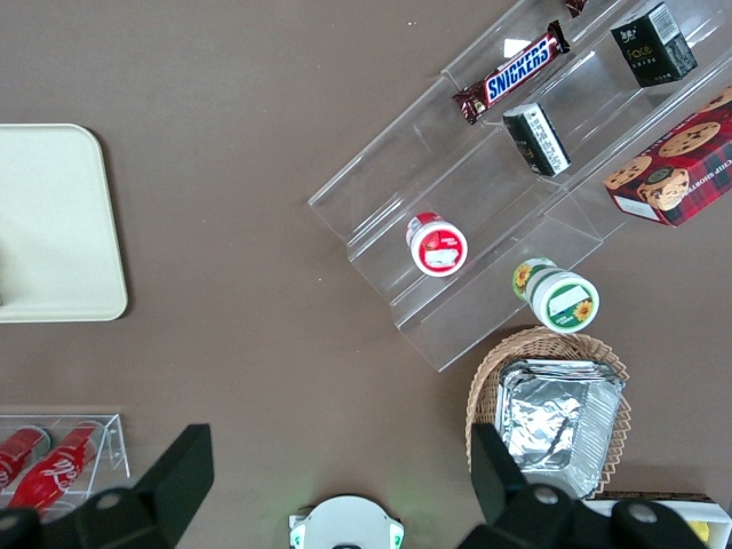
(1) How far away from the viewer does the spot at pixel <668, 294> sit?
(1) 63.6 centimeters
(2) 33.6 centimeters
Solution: 1
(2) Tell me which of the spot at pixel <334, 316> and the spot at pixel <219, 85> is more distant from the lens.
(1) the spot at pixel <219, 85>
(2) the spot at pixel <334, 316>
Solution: 2
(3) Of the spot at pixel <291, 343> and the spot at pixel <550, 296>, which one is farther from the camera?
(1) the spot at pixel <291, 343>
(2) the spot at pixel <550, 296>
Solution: 1
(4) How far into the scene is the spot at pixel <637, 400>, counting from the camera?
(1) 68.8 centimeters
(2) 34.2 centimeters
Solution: 1
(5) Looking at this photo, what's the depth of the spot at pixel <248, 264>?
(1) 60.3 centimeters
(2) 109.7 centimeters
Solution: 1
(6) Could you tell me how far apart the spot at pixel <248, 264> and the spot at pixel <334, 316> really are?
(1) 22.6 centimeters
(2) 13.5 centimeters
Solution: 2
